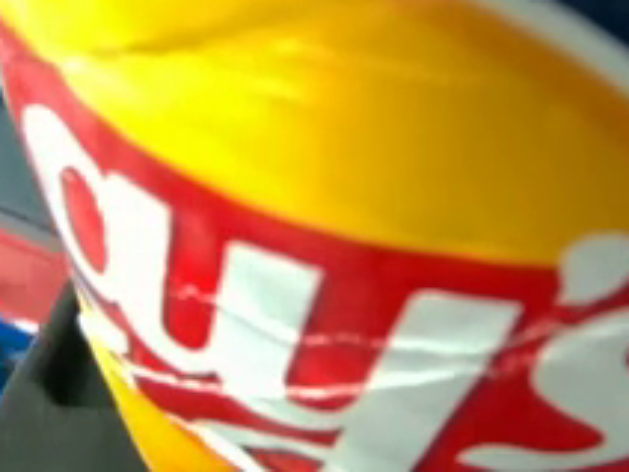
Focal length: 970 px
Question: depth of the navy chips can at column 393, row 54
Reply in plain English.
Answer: The camera is separated from the navy chips can at column 393, row 54 by 4.2cm.

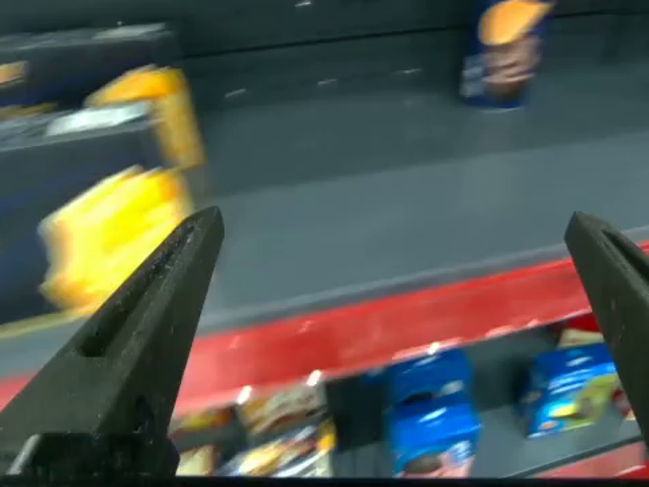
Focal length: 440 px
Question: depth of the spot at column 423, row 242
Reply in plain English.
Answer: The camera is separated from the spot at column 423, row 242 by 27.9cm.

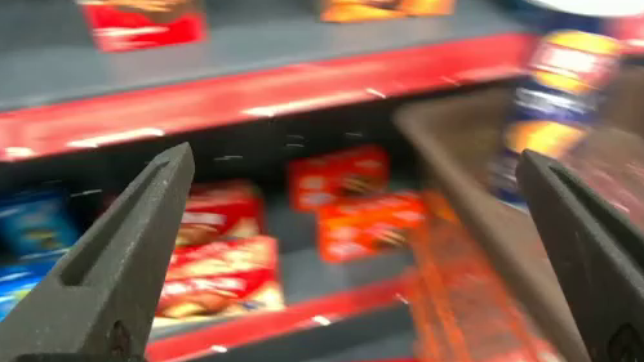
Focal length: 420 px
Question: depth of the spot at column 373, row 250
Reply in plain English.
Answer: The camera is separated from the spot at column 373, row 250 by 63.1cm.

